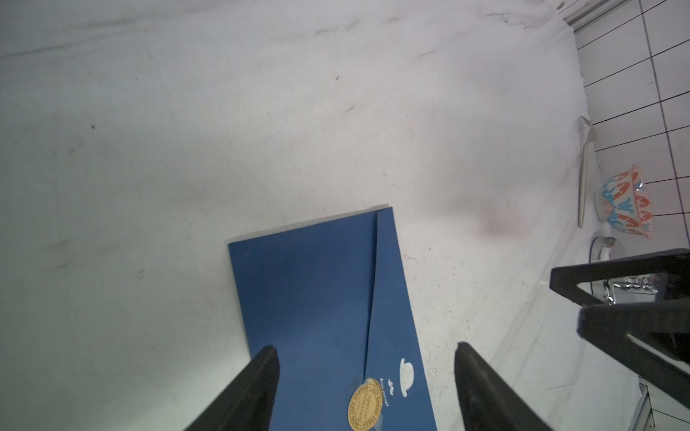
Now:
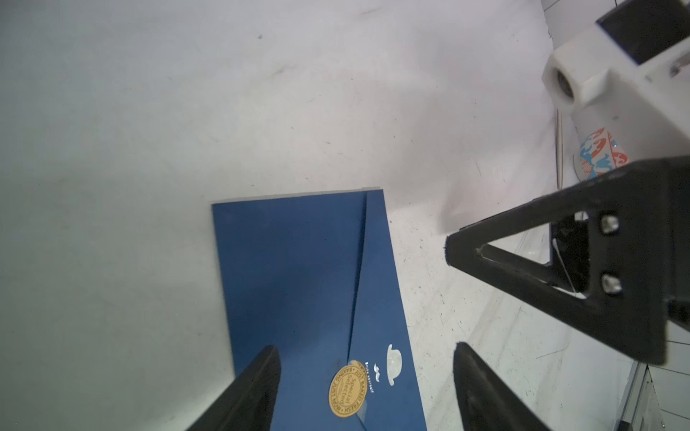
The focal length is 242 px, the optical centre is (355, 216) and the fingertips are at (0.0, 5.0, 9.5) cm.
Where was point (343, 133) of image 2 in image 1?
[396, 165]
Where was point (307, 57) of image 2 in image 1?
[373, 95]
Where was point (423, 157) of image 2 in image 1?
[462, 190]
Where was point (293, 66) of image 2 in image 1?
[361, 103]
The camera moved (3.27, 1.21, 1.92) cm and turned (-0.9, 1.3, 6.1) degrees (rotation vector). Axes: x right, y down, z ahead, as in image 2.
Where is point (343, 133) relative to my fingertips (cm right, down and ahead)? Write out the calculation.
Match in image 1: (396, 165)
Lens distortion: small
With the camera's turn undone = (396, 165) rotated by (0.9, -1.3, -6.1) degrees = (385, 157)
Parallax in x = 385 - 343 = 42 px
Pixels from centre = 385 - 355 = 30 px
Depth = (focal length * move right - pixels from centre * move ahead) / parallax = (242 * 3.27 - 30 * 1.92) / 42 = (791.34 - 57.6) / 42 = 733.74 / 42 = 17.5 cm
Right of the camera ~ -0.9 cm
Down from the camera ~ -5.6 cm
From the fingertips = (right, down, depth) - fingertips = (-0.9, -5.6, 17.5) - (0.0, 5.0, 9.5) = (-0.9, -10.6, 8.0) cm
Would closing now pinch that exact spot? no
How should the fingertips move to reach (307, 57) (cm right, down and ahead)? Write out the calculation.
Match in image 1: (373, 95)
Lens distortion: small
With the camera's turn undone = (373, 95) rotated by (0.9, -1.3, -6.1) degrees = (354, 89)
Parallax in x = 354 - 307 = 47 px
Pixels from centre = 354 - 355 = -1 px
Depth = (focal length * move right - pixels from centre * move ahead) / parallax = (242 * 3.27 - (-1) * 1.92) / 47 = (791.34 - (-1.92)) / 47 = 793.26 / 47 = 16.9 cm
Right of the camera ~ -3.4 cm
Down from the camera ~ -10.5 cm
From the fingertips = (right, down, depth) - fingertips = (-3.4, -10.5, 16.9) - (0.0, 5.0, 9.5) = (-3.4, -15.5, 7.4) cm
Would closing now pinch that exact spot? no
